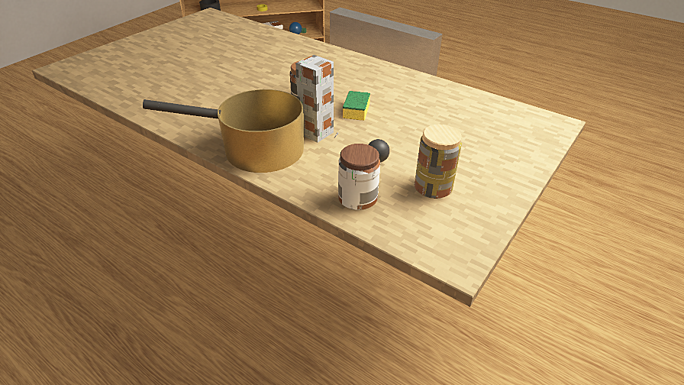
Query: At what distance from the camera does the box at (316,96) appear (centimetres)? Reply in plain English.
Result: The picture puts the box at (316,96) at a depth of 114.9cm.
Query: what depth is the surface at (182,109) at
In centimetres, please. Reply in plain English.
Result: From where the picture was taken, the surface at (182,109) is about 111.1cm away.
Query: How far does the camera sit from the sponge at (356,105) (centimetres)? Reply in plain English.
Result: The estimated depth of the sponge at (356,105) from the camera is 130.8cm.
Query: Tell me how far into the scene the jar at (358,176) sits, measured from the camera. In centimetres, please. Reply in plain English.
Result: The jar at (358,176) appears at a camera distance of 97.0cm.
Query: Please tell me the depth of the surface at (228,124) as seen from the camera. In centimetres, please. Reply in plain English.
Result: The distance from the camera to the surface at (228,124) is 119.7cm.
